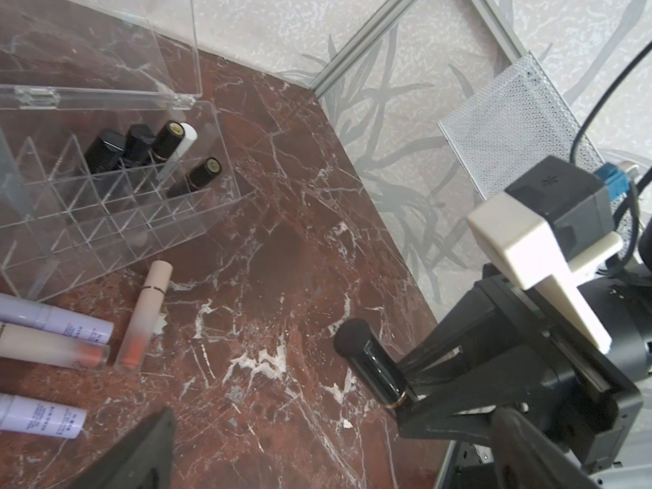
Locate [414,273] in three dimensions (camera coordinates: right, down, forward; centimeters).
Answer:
(21.5, 6.6, 84.6)

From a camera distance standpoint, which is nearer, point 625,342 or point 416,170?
point 625,342

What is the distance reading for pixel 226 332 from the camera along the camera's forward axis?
0.36m

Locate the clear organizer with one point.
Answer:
(94,215)

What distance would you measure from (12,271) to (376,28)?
78.9cm

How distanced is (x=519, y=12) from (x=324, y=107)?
460 millimetres

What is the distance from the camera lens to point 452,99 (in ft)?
2.43

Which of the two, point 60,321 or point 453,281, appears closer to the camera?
point 60,321

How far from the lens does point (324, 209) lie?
2.019 feet

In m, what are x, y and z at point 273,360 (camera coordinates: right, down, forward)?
(-0.057, 0.119, 0.385)

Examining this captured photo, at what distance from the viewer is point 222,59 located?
1.921ft

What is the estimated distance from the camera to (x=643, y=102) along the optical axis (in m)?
0.59

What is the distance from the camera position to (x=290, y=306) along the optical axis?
1.453 feet

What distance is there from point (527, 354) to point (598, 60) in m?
0.69

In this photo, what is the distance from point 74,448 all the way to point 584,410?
0.989 ft

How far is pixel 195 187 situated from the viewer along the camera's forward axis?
349 mm

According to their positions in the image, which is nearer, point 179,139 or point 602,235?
point 602,235

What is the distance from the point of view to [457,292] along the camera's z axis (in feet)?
2.64
